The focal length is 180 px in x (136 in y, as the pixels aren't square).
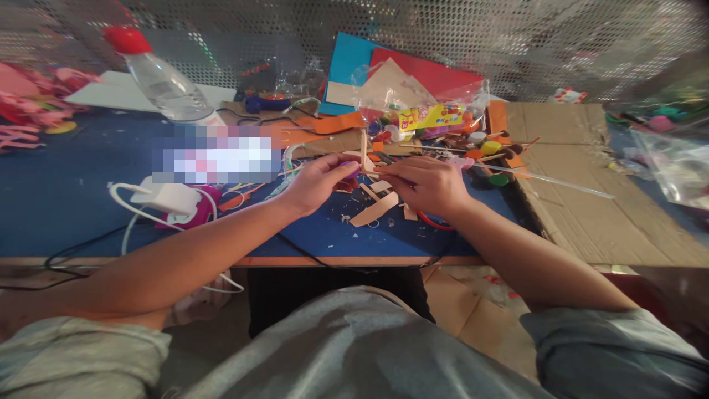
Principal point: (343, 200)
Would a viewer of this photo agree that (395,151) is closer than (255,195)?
No

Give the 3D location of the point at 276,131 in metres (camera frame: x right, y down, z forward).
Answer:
(-0.138, -0.188, 0.359)

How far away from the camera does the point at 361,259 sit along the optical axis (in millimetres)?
278

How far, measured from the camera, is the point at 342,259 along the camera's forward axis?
27.4cm

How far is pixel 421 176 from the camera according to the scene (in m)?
0.21

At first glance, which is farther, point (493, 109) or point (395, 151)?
point (493, 109)

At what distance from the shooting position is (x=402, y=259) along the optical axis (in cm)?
28.1

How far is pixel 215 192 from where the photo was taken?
307 mm

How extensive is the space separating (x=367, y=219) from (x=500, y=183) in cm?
28.4

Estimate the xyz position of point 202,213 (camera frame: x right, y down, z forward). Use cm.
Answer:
(-22.1, 2.4, 27.4)

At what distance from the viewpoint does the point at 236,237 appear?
0.719 feet

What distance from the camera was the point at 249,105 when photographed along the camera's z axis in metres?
0.42

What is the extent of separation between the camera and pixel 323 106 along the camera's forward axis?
16.31 inches

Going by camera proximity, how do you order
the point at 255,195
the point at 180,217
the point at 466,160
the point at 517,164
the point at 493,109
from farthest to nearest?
the point at 493,109 → the point at 517,164 → the point at 466,160 → the point at 255,195 → the point at 180,217

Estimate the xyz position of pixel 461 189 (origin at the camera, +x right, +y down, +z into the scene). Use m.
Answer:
(0.155, -0.022, 0.232)

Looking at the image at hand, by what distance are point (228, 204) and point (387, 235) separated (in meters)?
0.29

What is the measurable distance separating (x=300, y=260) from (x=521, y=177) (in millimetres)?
498

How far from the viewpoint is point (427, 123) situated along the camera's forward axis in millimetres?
387

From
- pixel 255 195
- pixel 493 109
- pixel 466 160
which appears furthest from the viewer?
pixel 493 109

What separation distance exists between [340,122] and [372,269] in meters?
0.40

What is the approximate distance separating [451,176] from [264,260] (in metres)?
0.30

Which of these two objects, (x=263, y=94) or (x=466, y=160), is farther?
(x=263, y=94)

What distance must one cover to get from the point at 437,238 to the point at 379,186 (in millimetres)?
158
